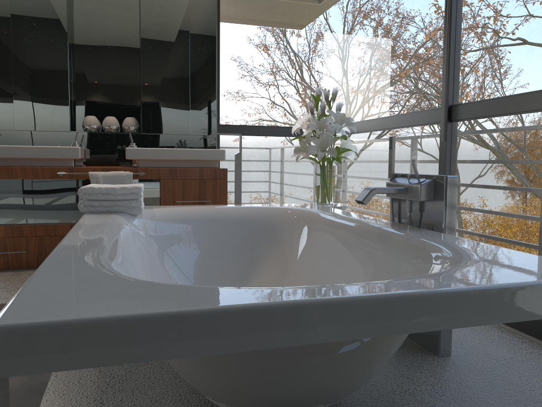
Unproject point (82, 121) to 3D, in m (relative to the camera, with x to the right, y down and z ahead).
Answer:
(-1.58, -0.65, 3.94)

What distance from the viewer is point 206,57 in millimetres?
3976

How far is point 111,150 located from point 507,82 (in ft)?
10.4

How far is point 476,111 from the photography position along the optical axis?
2401 millimetres

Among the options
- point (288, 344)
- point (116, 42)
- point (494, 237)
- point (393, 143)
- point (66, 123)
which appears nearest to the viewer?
point (288, 344)

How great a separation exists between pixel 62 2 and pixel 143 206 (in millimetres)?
2179

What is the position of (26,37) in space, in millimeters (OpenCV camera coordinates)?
(-1858, -1223, 3561)

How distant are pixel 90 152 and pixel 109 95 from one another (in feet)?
1.80

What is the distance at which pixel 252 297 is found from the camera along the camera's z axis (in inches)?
35.0

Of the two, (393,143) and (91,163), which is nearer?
(393,143)

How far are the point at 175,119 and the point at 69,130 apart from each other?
0.83 metres

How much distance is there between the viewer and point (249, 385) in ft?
3.80

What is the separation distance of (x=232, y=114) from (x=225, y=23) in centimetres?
132

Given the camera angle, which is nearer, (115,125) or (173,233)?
(173,233)

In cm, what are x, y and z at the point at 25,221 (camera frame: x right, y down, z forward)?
(-173, 16, 330)

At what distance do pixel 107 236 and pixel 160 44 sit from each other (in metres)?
2.66

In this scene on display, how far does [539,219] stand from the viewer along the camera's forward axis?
446cm

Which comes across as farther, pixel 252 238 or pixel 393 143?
pixel 252 238

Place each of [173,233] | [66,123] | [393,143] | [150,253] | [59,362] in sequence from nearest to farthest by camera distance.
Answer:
[59,362] → [393,143] → [150,253] → [173,233] → [66,123]

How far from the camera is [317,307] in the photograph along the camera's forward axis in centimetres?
87

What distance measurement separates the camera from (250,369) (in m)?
1.12

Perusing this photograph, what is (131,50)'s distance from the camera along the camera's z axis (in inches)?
158

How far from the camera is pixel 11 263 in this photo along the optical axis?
325cm
